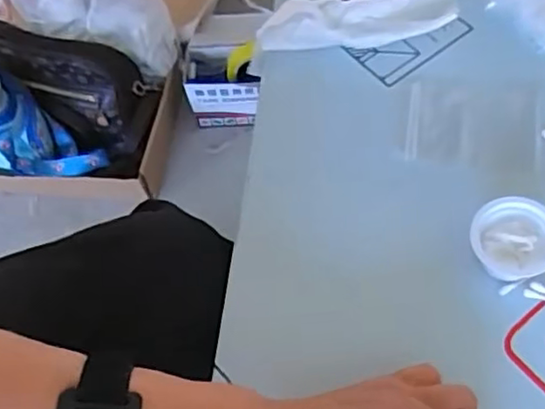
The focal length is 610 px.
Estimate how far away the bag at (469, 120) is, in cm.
43.7
